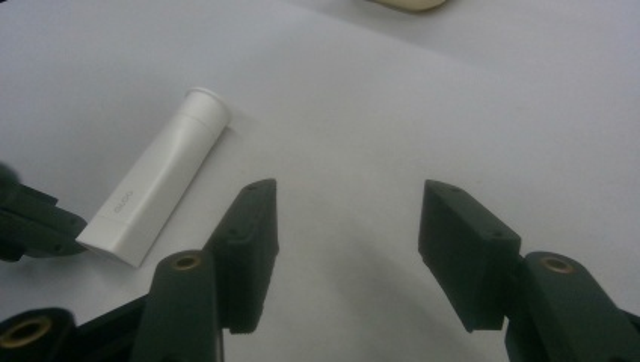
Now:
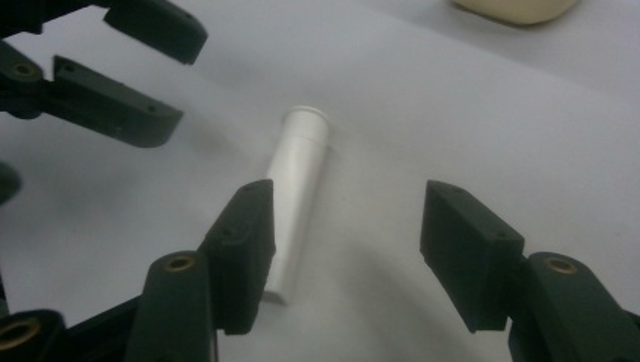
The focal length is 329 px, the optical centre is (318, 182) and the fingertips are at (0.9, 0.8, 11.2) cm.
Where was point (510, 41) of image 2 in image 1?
[408, 27]
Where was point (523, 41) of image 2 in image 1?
[418, 26]
